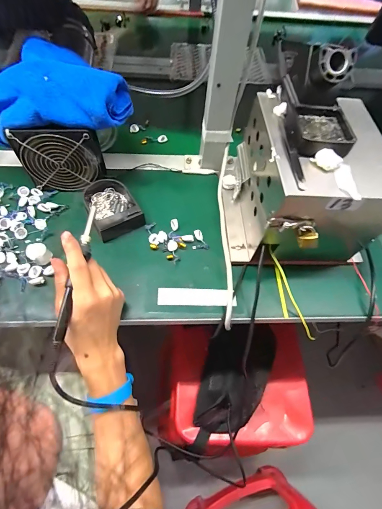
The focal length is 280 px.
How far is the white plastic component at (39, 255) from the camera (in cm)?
41.7
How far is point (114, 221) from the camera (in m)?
0.45
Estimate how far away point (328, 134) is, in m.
0.34
